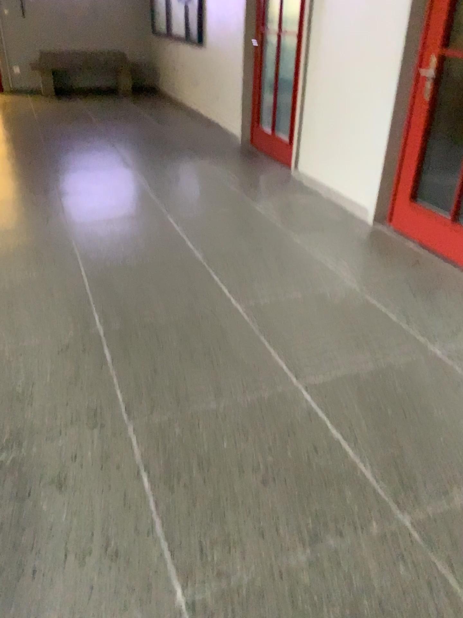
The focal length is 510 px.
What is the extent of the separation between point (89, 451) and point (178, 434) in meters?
0.31

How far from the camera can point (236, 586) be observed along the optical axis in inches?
52.4

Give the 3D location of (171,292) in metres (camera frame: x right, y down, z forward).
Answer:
(-0.31, -0.05, 2.68)

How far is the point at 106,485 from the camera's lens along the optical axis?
161 centimetres

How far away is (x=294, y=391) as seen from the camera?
2018 mm

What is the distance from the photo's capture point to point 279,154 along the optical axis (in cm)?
490

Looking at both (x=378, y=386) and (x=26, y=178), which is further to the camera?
(x=26, y=178)

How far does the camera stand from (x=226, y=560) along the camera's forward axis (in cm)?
139

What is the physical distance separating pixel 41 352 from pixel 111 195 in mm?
2075

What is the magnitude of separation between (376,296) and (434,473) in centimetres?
117

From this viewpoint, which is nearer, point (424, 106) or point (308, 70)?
point (424, 106)

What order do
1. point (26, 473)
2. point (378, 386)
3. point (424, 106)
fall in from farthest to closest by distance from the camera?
point (424, 106) > point (378, 386) > point (26, 473)

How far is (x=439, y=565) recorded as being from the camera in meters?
1.39

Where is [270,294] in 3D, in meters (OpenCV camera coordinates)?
(0.21, -0.04, 2.69)

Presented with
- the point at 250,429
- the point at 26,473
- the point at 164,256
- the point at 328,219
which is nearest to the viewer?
the point at 26,473

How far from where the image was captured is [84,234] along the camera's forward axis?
10.9ft

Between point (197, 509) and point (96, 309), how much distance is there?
4.20ft

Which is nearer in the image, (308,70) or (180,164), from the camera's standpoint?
(308,70)

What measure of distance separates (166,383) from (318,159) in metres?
2.77

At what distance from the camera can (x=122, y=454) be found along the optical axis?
5.64 ft

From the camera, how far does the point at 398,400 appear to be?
198cm

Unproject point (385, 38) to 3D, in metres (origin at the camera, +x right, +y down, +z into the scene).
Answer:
(0.98, -1.66, 3.21)

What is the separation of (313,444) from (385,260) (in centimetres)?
163
